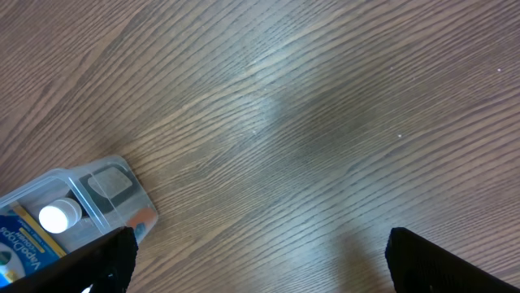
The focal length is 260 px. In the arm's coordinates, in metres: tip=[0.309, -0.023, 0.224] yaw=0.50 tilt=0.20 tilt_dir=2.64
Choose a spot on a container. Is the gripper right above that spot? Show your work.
Container: at (100, 184)
Spot straight below the gripper: (280, 124)
Offset right in the image ≈ -0.201 m
Offset up in the image ≈ -0.062 m
Image right, in the arm's axes = (cos(yaw), sin(yaw)) = (cos(0.50), sin(0.50)) = (0.878, 0.479)
Image up, in the arm's axes = (-sin(yaw), cos(yaw)) = (-0.479, 0.878)
Move = offset right · image right + offset up · image up = -0.201 · (0.878, 0.479) + (-0.062) · (-0.479, 0.878) = (-0.147, -0.151) m
New position = tip + move = (0.309, -0.023) + (-0.147, -0.151) = (0.162, -0.174) m
Distance to move = √((-0.147)² + (-0.151)²) = 0.211 m
Lined up (within 0.02 m)? 0.211 ≥ 0.02, so no
